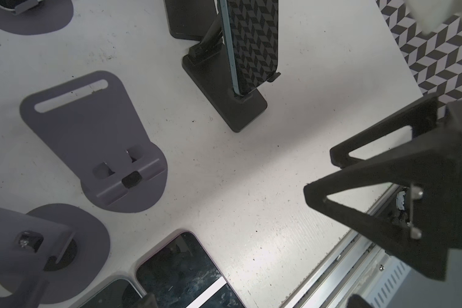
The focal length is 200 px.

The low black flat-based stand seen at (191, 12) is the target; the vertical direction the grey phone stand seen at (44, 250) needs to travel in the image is up.
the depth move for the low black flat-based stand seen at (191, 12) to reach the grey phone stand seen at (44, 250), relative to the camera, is closer
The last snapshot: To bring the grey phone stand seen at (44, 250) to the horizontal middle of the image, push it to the right.
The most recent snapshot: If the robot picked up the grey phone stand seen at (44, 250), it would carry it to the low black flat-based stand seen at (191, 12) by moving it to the right in the frame.
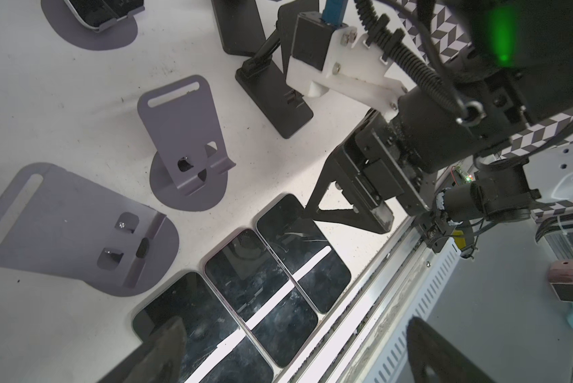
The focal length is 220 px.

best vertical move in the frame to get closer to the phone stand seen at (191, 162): up
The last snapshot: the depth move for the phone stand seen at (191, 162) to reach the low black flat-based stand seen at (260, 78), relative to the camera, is farther
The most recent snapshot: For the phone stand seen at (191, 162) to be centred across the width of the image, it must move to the right.
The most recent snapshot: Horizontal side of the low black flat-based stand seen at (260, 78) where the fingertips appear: right
